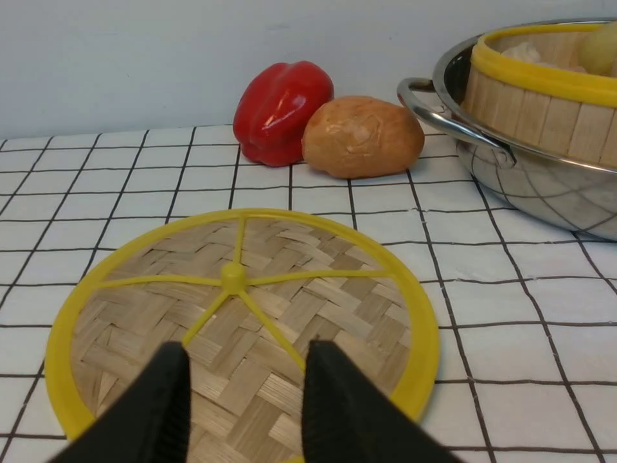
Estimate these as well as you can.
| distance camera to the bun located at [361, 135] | 42.0 cm |
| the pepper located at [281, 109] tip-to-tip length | 9.1 cm |
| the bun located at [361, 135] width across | 6.1 cm |
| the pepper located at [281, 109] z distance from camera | 45.2 cm |
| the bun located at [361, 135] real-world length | 9.1 cm |
